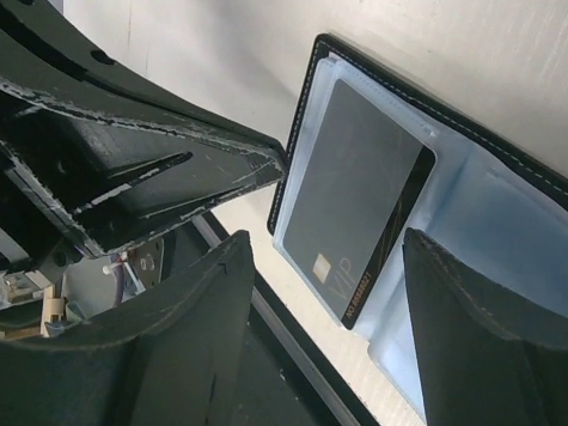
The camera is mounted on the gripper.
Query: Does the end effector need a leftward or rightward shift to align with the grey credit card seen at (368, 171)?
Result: Right
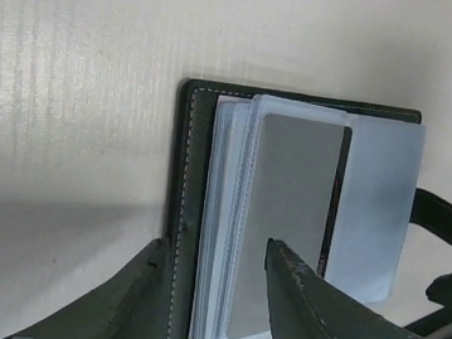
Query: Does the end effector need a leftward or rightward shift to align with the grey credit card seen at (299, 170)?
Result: Right
